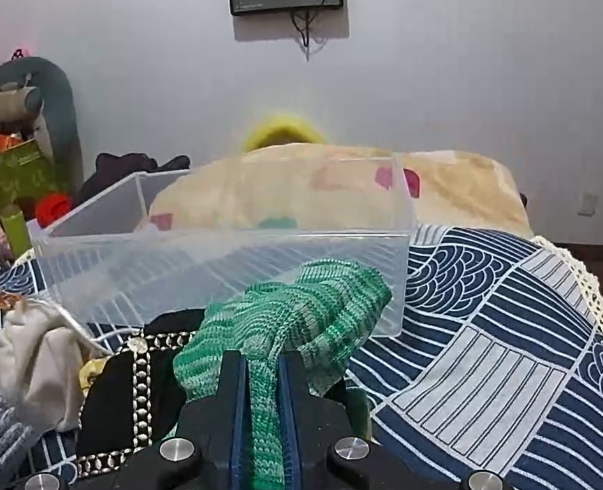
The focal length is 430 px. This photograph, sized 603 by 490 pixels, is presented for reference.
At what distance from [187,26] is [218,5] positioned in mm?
145

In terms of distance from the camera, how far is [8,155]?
131.6 centimetres

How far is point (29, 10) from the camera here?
1.42 metres

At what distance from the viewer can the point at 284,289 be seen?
143 millimetres

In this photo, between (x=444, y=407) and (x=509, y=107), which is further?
(x=509, y=107)

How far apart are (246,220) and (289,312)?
59.8 centimetres

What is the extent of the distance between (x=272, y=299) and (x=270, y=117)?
4.974 feet

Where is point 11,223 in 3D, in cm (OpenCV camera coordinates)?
(-72.6, -6.2, 91.3)

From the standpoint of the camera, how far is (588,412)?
170 millimetres

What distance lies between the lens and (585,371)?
0.19 m

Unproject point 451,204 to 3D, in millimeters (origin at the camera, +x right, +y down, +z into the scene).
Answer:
(271, -74, 744)

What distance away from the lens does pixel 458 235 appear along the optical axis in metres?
0.33

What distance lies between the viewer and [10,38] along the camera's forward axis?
1478mm

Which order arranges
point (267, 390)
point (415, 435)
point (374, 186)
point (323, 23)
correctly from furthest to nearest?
point (323, 23) → point (374, 186) → point (415, 435) → point (267, 390)

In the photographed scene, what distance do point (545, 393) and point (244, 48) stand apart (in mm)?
1533

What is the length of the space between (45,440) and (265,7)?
145.7 centimetres

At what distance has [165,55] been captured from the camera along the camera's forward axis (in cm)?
149.4

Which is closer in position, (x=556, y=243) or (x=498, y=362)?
(x=498, y=362)

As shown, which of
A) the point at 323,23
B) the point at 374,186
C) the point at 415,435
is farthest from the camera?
the point at 323,23

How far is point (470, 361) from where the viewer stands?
0.22 meters

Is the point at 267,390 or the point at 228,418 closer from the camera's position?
the point at 228,418

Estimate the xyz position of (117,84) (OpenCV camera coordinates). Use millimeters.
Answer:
(-731, -662, 1561)

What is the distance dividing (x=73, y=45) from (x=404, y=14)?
1321 millimetres
